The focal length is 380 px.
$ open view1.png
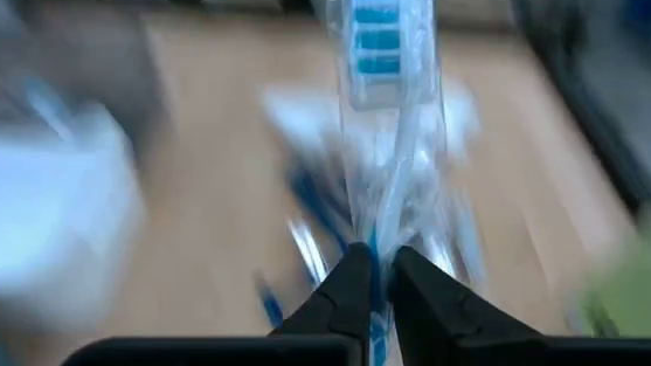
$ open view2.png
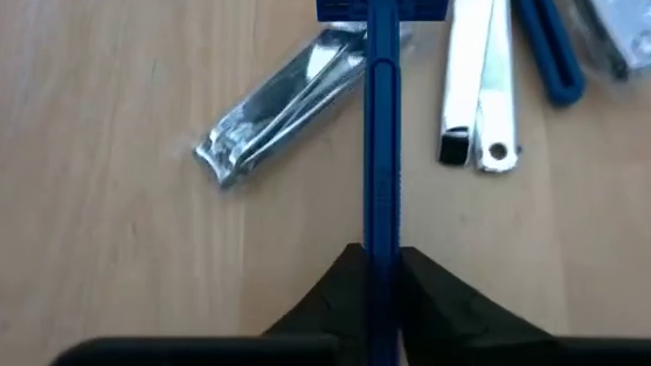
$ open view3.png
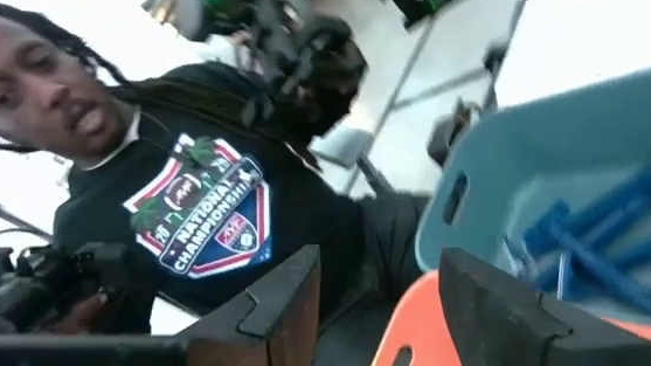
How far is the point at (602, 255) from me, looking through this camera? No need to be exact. ~24 cm
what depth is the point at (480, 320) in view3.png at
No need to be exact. ~8 cm
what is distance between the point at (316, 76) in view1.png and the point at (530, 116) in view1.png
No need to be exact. ~26 cm
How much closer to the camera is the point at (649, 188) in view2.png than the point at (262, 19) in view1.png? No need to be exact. 46 cm
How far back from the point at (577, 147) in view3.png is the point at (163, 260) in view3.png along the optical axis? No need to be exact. ~37 cm
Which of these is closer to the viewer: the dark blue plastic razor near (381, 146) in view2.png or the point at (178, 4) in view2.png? the dark blue plastic razor near (381, 146) in view2.png
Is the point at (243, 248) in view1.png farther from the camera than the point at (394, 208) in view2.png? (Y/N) Y
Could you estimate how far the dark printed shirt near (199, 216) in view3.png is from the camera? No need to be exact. ~65 cm
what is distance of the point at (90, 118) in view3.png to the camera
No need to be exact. ~59 cm
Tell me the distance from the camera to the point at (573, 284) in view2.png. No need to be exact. ~10 cm
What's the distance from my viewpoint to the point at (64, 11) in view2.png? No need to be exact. ~14 cm
